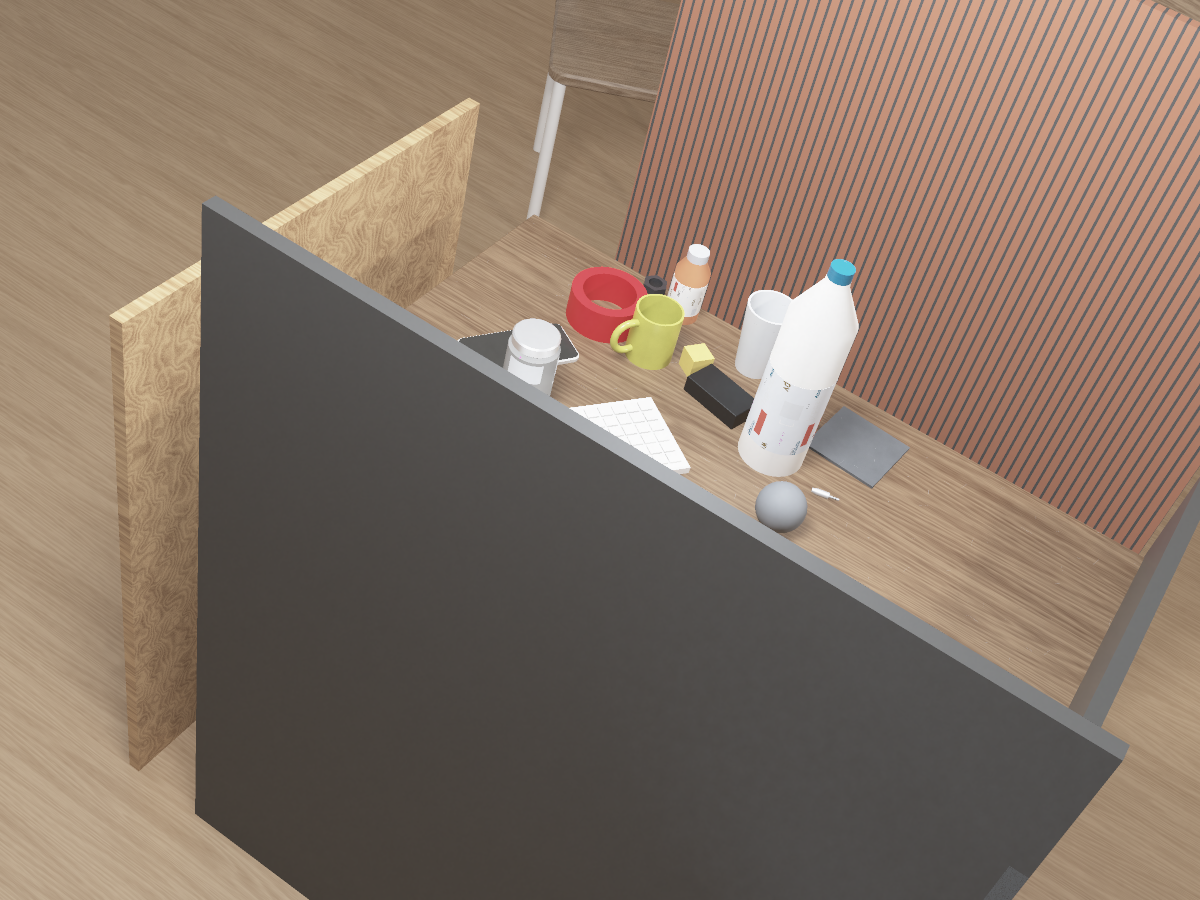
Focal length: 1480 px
Q: distance between the mug located at [651, 332] and the bottle located at [691, 281]? Tell me briefly. 0.12 meters or so.
Say the depth of the jar located at [534, 353]. Tell me briefly. 1.82 meters or so.
How much distance separates the camera from the nut located at [655, 285]? Tell me briefly. 2.14 meters.
Give me the depth of the bottle located at [691, 281]. Tell me briefly. Looks like 2.04 meters.
So how far away from us is the mug located at [651, 332] in this picture? Answer in a sentence. I'd say 1.97 meters.
How far away does the spot at [824, 329] sit from the point where this was shot? Answer in a sentence. The spot at [824, 329] sits about 1.75 meters away.
